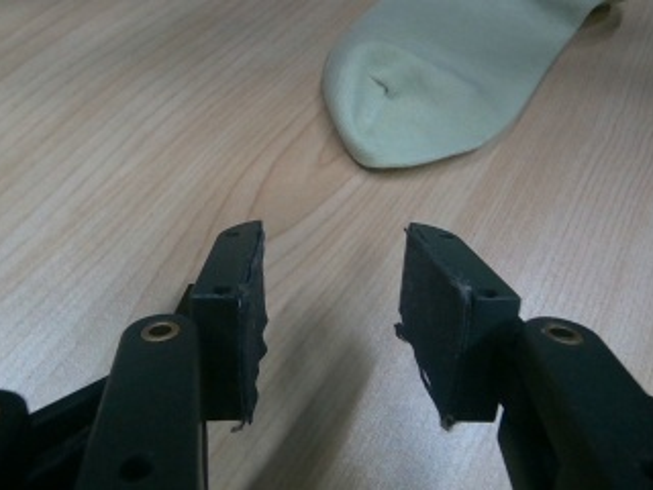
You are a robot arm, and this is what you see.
Prompt: At what distance from the camera does the surface at (66, 92) appear? Answer in centimeters. Answer in JSON.
Response: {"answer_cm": 14.5}

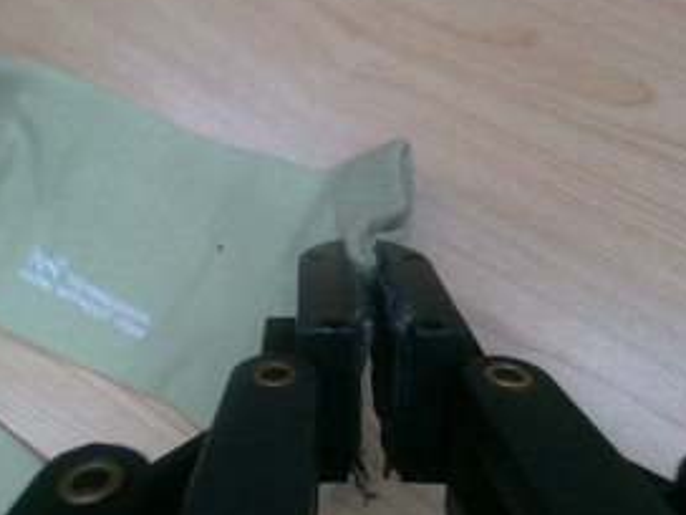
Prompt: At what distance from the camera does the surface at (407, 291) appear? Answer in centimeters. Answer in JSON.
Response: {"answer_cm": 9.0}

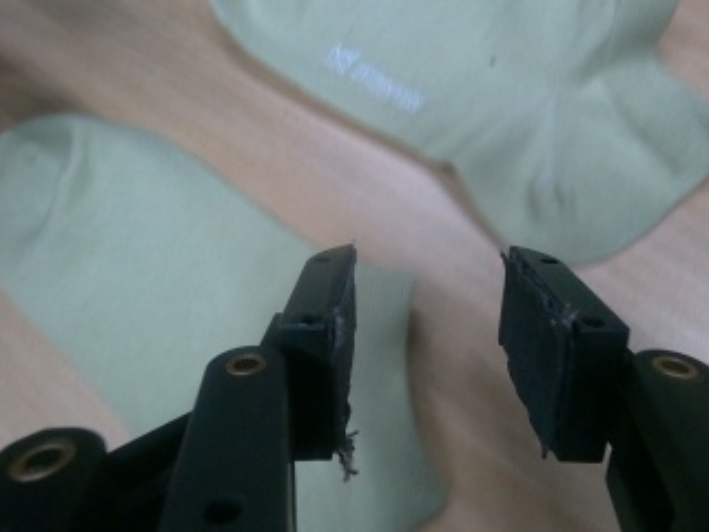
Prompt: At what distance from the camera does the surface at (320, 369) appear? Answer in centimeters. Answer in JSON.
Response: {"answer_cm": 7.5}

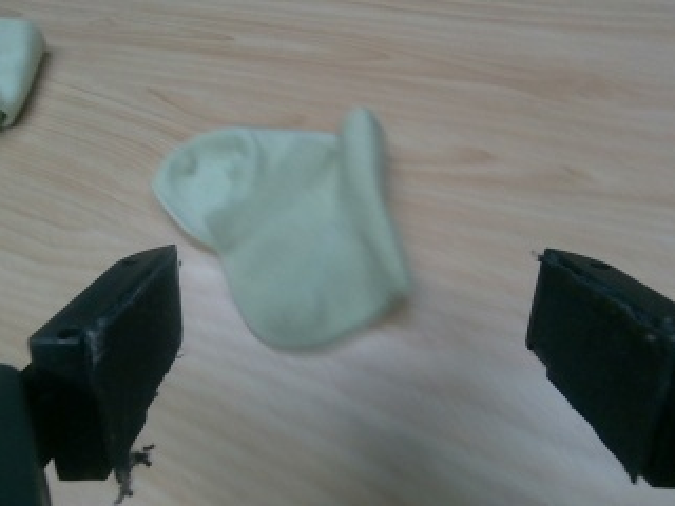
Prompt: At what distance from the camera does the surface at (260, 34) appear? Answer in centimeters. Answer in JSON.
Response: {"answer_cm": 28.5}

